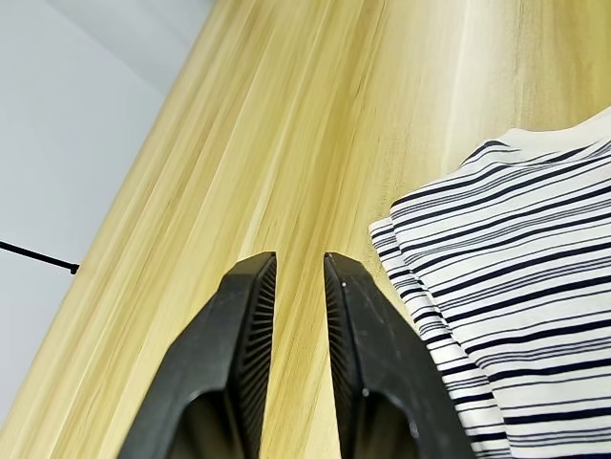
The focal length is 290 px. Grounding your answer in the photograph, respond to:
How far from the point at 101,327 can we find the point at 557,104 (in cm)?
60.9

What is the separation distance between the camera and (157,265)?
437 millimetres

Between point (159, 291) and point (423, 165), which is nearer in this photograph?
point (423, 165)

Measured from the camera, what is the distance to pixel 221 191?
0.411 m

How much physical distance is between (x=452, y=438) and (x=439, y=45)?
342mm

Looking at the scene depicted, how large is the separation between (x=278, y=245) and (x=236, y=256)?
0.064m

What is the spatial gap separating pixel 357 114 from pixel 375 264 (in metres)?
0.176

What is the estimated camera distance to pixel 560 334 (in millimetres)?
151

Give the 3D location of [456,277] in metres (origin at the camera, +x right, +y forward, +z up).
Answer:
(0.098, 0.191, -0.021)

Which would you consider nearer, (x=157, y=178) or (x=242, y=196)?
(x=242, y=196)

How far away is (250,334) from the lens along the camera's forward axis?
6.2 centimetres

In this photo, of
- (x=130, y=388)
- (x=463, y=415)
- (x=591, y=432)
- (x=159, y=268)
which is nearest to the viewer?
(x=591, y=432)

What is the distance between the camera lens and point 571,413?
13.8 cm

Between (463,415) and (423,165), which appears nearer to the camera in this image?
(463,415)

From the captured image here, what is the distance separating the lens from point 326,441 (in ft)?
0.649

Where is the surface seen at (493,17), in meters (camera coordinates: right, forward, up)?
(0.165, 0.256, 0.204)

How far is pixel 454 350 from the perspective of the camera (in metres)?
0.177

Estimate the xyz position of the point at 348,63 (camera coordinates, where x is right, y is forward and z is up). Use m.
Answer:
(0.049, 0.355, 0.223)

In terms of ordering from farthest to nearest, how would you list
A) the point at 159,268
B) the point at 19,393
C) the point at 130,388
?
1. the point at 19,393
2. the point at 159,268
3. the point at 130,388

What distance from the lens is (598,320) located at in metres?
0.144

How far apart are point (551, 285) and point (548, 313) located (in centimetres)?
1.6

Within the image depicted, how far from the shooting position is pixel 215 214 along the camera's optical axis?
0.396m

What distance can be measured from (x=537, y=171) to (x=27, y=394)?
0.831 m
